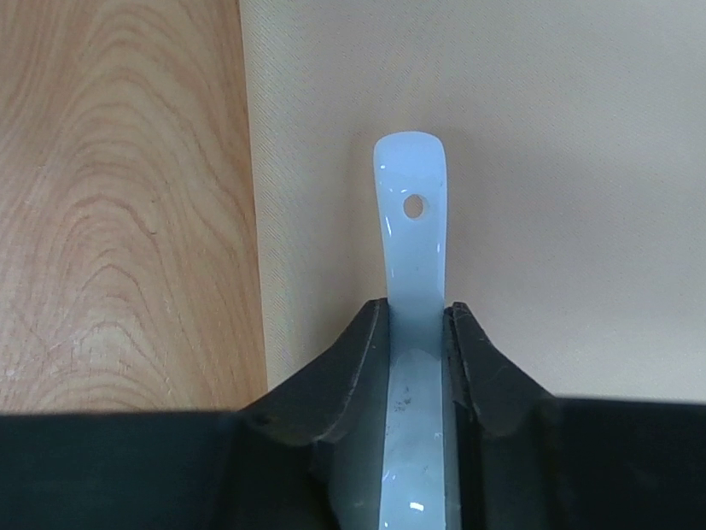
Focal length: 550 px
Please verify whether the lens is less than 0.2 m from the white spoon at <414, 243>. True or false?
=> true
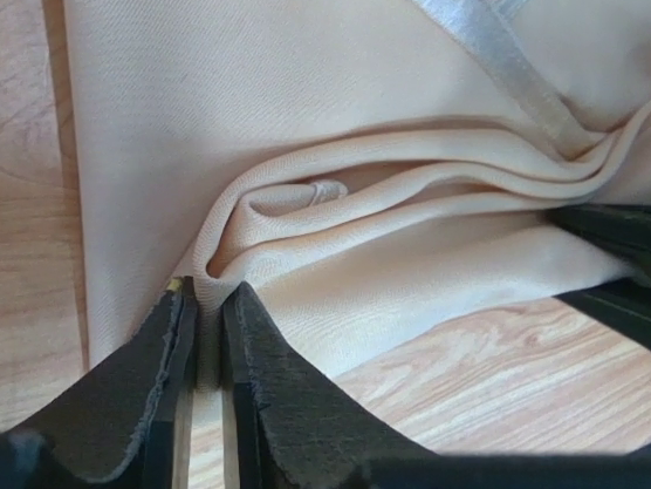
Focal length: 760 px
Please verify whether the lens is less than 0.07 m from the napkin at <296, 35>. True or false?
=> false
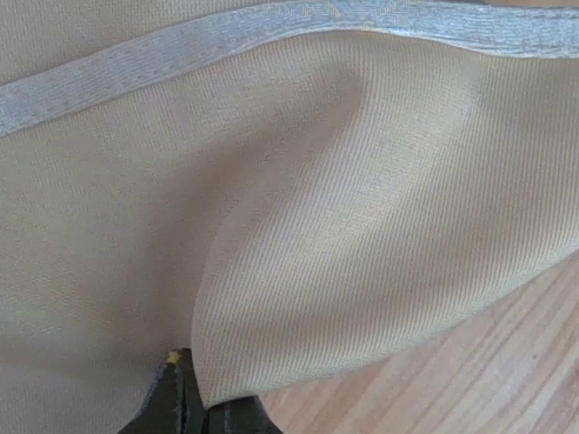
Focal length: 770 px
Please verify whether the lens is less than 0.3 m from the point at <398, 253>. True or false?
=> true
